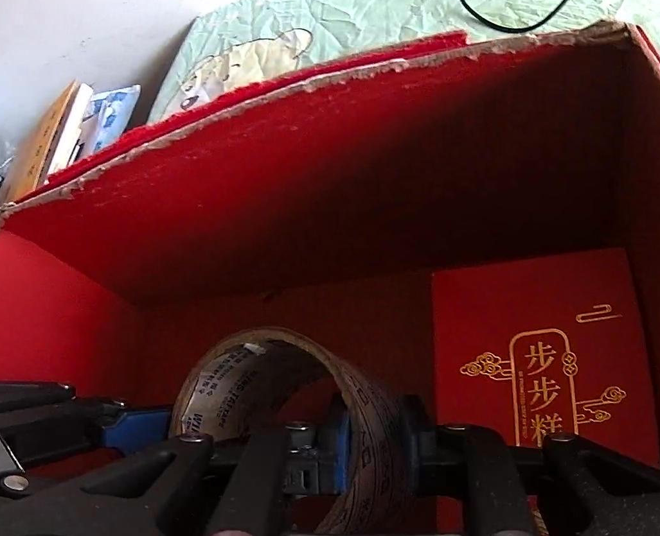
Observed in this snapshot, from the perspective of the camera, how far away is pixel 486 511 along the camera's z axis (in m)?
0.060

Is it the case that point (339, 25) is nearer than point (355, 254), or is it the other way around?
point (355, 254)

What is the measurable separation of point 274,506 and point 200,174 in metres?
0.146

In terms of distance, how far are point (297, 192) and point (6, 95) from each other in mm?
706

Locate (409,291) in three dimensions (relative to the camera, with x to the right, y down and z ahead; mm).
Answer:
(40, 12, 241)

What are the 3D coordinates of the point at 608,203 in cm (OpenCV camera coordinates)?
(11.5, -2.8, 17.3)

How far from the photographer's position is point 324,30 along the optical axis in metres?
0.392

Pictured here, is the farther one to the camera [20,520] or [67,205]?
[67,205]

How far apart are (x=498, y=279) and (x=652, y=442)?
0.282 feet

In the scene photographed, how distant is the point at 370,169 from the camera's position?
176mm

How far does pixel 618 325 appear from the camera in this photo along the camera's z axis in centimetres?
14.9

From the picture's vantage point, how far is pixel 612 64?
0.373 ft

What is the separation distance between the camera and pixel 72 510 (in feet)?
0.187

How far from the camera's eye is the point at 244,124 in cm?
15.8

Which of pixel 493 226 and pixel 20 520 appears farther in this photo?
pixel 493 226

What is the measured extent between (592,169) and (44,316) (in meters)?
0.278

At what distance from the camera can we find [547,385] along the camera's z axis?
0.501 ft

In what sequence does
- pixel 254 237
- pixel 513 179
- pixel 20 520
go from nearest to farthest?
pixel 20 520
pixel 513 179
pixel 254 237

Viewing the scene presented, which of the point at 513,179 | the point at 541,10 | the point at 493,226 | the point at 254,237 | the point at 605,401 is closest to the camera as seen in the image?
the point at 605,401

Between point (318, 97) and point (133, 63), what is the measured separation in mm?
574

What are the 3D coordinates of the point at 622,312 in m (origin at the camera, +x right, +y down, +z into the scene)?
(0.106, 0.016, 0.151)

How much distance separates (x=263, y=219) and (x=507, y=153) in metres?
0.107

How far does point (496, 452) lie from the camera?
82 mm
